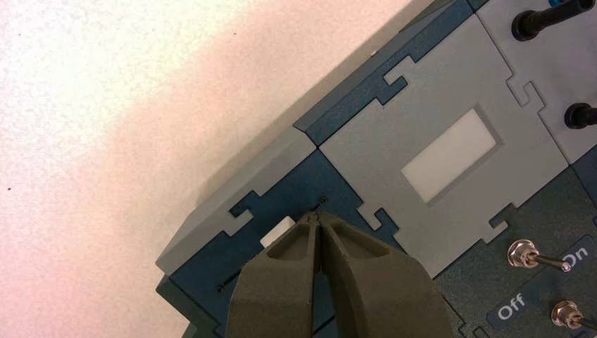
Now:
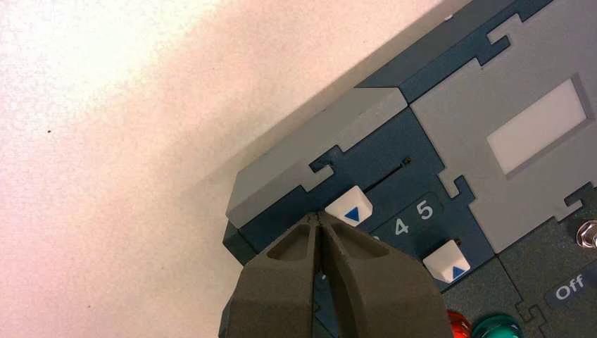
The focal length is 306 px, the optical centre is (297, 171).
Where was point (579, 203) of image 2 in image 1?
[504, 224]
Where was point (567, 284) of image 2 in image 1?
[508, 303]
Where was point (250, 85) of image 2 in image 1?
[196, 130]
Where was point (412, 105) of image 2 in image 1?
[321, 148]
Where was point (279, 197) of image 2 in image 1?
[204, 243]
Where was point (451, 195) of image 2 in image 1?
[374, 227]
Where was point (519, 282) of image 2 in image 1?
[459, 306]
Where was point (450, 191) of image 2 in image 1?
[372, 224]
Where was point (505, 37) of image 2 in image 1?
[402, 77]
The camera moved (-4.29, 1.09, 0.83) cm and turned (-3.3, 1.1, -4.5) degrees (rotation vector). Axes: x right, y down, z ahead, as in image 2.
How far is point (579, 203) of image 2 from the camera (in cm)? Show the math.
Same point in image 1: (504, 224)
Lens distortion: small
With the camera's turn undone = (504, 224) rotated by (3.3, -1.1, 4.5) degrees = (490, 221)
Parallax in x = 490 - 579 = -89 px
Pixels from centre = 490 - 297 = 193 px
Depth = (focal length * move right - pixels from centre * move ahead) / parallax = (306 * (-4.29) - 193 * 0.83) / (-89) = (-1312.74 - 160.19) / (-89) = -1472.93 / (-89) = 16.5 cm
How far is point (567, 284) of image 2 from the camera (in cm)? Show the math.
Same point in image 1: (508, 303)
Lens distortion: small
With the camera's turn undone = (508, 303) rotated by (3.3, -1.1, 4.5) degrees = (485, 296)
Parallax in x = 485 - 567 = -82 px
Pixels from centre = 485 - 297 = 188 px
Depth = (focal length * move right - pixels from centre * move ahead) / parallax = (306 * (-4.29) - 188 * 0.83) / (-82) = (-1312.74 - 156.04) / (-82) = -1468.78 / (-82) = 17.9 cm
